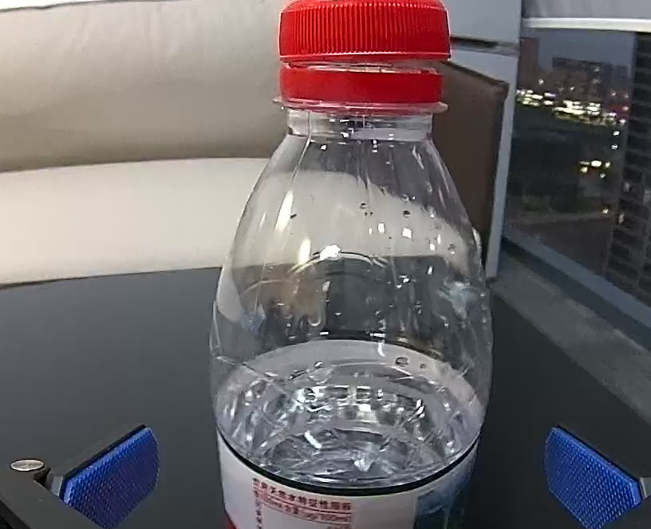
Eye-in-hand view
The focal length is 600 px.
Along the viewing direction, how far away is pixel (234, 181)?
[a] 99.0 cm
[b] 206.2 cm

a

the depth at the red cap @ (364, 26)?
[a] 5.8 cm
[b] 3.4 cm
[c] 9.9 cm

c

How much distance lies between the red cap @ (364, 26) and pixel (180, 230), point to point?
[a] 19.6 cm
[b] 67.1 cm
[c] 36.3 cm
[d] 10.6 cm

b

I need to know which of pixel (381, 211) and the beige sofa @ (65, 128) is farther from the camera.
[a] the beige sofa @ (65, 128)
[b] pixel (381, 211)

a

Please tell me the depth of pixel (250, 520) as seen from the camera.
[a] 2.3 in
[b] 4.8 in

b

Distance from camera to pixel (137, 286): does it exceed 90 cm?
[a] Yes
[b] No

b

